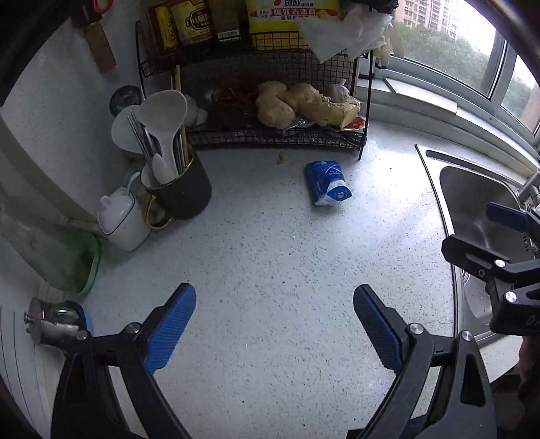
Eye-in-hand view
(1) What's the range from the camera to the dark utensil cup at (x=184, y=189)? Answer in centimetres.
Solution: 26.3
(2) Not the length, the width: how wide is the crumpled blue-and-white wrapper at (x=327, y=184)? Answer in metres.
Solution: 0.060
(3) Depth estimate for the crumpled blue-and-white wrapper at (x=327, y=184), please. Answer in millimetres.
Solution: 293
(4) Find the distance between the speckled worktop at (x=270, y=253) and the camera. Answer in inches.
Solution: 11.0
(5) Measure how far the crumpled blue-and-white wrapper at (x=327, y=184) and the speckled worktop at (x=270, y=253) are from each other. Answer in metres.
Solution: 0.130
